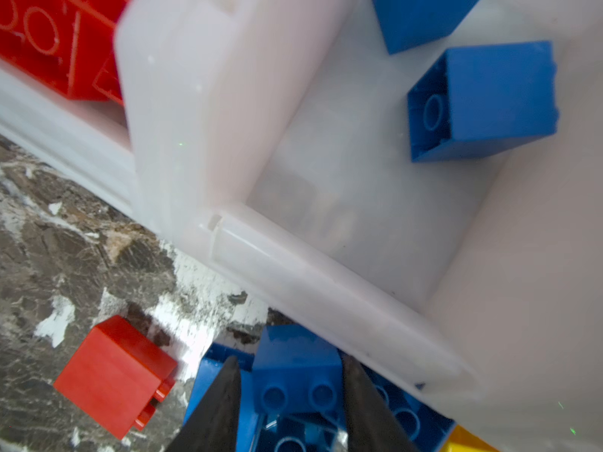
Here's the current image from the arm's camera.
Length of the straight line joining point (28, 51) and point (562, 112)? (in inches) Roughly 8.4 in in a straight line.
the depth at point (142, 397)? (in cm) 10.9 cm, roughly.
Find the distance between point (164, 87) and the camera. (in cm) Point (164, 87) sits about 4.7 cm away.
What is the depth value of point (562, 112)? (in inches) It's 4.3 in away.
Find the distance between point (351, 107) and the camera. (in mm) Close to 123 mm.
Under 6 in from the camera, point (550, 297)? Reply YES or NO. YES
